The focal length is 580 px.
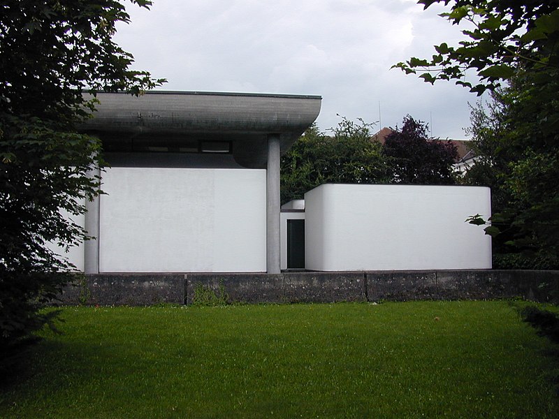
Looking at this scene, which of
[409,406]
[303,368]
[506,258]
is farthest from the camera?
[506,258]

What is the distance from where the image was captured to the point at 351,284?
16375 mm

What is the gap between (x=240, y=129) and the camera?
1698 centimetres

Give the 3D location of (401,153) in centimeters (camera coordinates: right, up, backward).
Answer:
(812, 375, -3881)

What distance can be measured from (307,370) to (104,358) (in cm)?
292

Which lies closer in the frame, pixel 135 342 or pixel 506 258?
pixel 135 342

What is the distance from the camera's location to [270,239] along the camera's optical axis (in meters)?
17.4

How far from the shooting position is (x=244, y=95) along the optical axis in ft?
54.3

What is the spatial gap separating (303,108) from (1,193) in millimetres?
10967

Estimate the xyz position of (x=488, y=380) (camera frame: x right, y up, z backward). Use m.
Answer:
(2.52, -2.05, -7.01)

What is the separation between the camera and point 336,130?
132 ft

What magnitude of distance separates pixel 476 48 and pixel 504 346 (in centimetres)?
742

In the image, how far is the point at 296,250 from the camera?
21391 millimetres

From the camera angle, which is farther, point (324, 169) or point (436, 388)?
point (324, 169)

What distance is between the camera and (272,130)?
17.2 m

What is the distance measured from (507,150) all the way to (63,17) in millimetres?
5810

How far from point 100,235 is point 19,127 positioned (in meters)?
11.2

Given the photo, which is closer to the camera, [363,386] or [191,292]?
[363,386]

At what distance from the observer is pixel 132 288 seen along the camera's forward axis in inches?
604

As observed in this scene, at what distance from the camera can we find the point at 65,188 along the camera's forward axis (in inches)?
275

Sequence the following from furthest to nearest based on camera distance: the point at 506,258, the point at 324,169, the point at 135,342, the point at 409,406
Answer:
the point at 324,169 > the point at 506,258 > the point at 135,342 > the point at 409,406

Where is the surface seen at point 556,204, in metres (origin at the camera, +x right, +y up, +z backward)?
(2.00, 0.03, -4.21)

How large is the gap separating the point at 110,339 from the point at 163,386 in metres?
3.37
